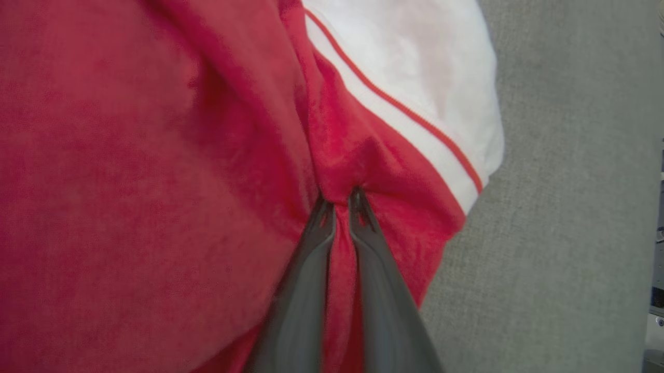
- What's the distance from my viewpoint to the point at (x=490, y=243)? Give it in centimeters. Roughly is fine. Reply in plain English.
- The distance between the lens and the point at (x=490, y=243) is 11 cm.
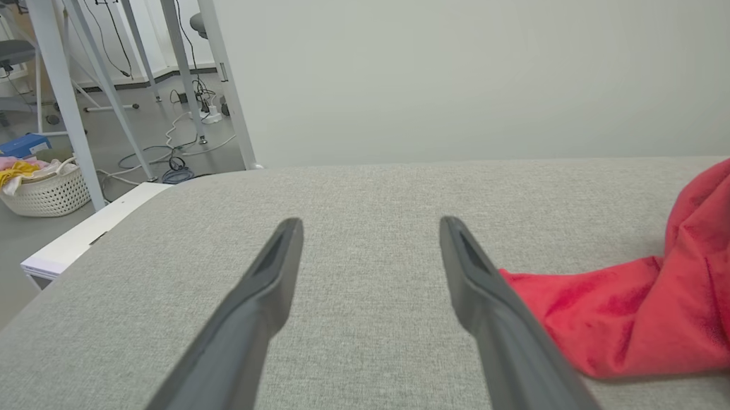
- What's the distance from my viewpoint to the point at (x=692, y=152)? Give it in centimeters. Roughly is fine. Reply in plain English.
- The distance between the lens and the point at (x=692, y=152) is 62 cm.
